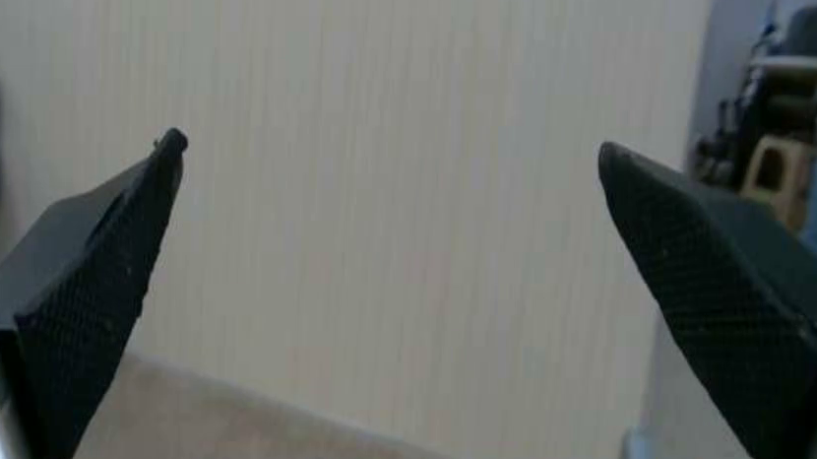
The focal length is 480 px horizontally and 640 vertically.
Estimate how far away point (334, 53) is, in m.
0.767
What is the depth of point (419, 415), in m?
0.795
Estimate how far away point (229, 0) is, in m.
0.793
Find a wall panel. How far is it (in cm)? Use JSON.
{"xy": [396, 58], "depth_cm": 74.9}
